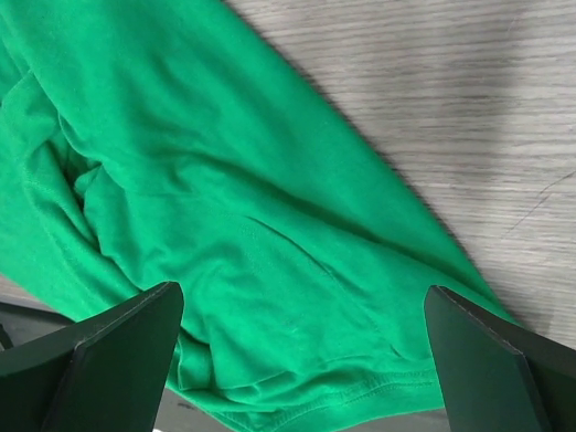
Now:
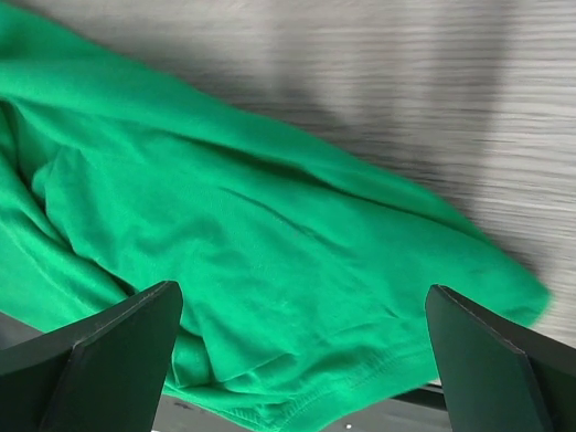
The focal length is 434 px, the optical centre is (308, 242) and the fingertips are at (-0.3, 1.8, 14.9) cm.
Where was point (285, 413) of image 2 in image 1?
[274, 422]
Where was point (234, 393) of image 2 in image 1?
[232, 402]
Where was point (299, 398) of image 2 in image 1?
[291, 409]
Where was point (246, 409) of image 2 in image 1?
[238, 413]
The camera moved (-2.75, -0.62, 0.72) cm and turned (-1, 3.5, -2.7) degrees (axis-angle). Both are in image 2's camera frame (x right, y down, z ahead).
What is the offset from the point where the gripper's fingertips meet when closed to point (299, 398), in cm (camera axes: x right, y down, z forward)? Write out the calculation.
In image 1: (291, 409)
Lens distortion: small
With the camera's turn undone = (291, 409) rotated by (1, -3.5, 2.7) degrees = (257, 400)
Parallax in x = 257 - 299 = -42 px
Pixels from centre = 257 - 308 = -51 px
Depth = (focal length * move right - pixels from centre * move ahead) / parallax = (434 * (-2.75) - (-51) * 0.72) / (-42) = (-1193.5 - (-36.72)) / (-42) = -1156.78 / (-42) = 27.5 cm
Right of the camera = (x - centre x) * depth / focal length = (299 - 308) * 27.5 / 434 = -0.6 cm
Down from the camera = (y - centre y) * depth / focal length = (398 - 242) * 27.5 / 434 = 9.9 cm
Offset = (right, down, depth) - fingertips = (-0.6, 9.9, 27.5) - (-0.3, 1.8, 14.9) = (-0.3, 8.1, 12.6) cm
Would closing now pinch that exact spot? no
